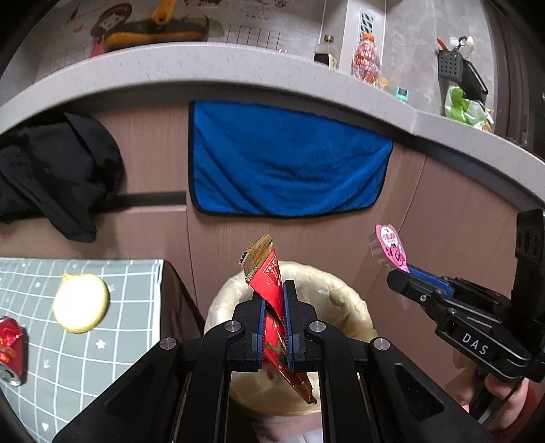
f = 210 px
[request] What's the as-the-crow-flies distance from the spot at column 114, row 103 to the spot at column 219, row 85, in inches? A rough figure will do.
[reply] It comes to 6 in.
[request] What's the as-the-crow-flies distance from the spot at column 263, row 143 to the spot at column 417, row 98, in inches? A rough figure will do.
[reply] It comes to 24 in.
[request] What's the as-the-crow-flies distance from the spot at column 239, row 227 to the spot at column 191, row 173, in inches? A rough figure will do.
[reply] It comes to 5 in.
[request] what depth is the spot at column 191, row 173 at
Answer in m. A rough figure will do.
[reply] 0.27 m.
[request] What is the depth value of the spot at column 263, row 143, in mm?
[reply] Close to 274 mm.
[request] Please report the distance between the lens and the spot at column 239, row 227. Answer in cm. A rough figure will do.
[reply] About 35 cm.
